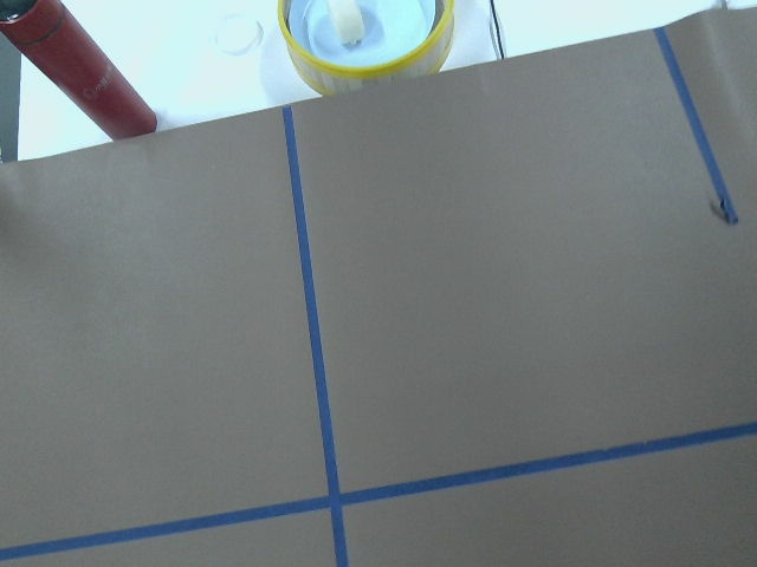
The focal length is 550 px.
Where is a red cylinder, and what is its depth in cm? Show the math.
Position in the image: (77, 71)
Edge pixels: (57, 86), (97, 45)
Span in pixels = sqrt((97 - 57)^2 + (86 - 45)^2) = 57 px
Physical span: about 5.3 cm
Distance = focal length * physical span / span in pixels = 550 * 5.3 / 57 = 51.1 cm
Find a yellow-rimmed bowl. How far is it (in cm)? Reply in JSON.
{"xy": [367, 36], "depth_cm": 59.4}
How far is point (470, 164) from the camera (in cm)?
52.9
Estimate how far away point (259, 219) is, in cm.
53.7
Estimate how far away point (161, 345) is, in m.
0.51
